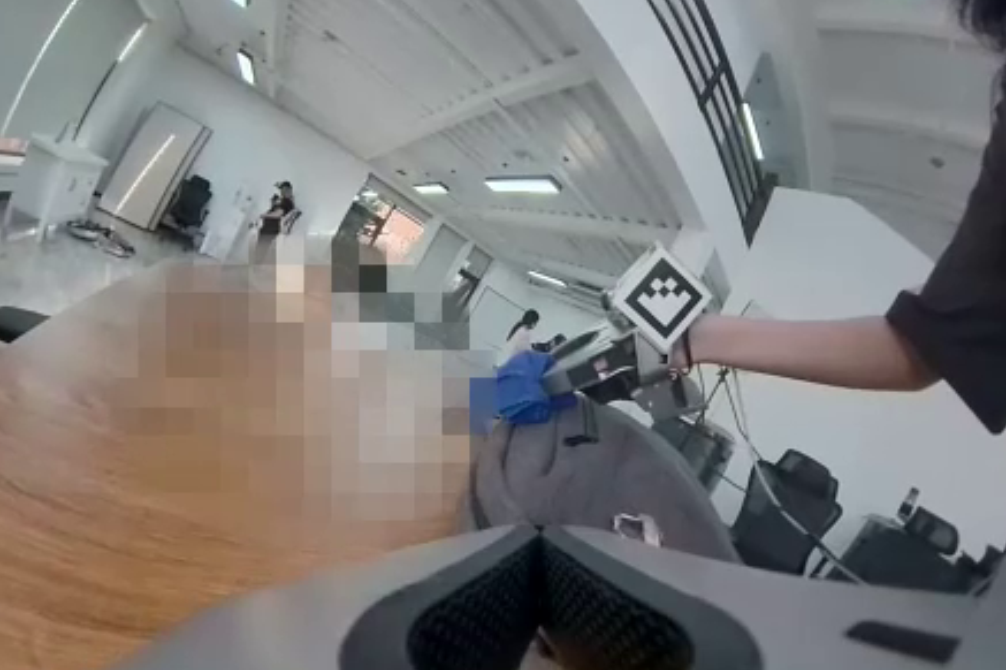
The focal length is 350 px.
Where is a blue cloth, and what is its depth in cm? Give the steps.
Location: (521, 392)
Edge pixels: (510, 359), (546, 421)
Span in pixels = sqrt((546 - 510)**2 + (421 - 359)**2) = 72 px
Physical span ~ 7.0 cm
Depth = focal length * physical span / span in pixels = 350 * 7.0 / 72 = 34.0 cm
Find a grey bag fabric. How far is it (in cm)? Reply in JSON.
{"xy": [537, 480], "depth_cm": 23.5}
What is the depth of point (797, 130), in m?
3.042
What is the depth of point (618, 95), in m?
1.645
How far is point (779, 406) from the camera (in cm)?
242.6
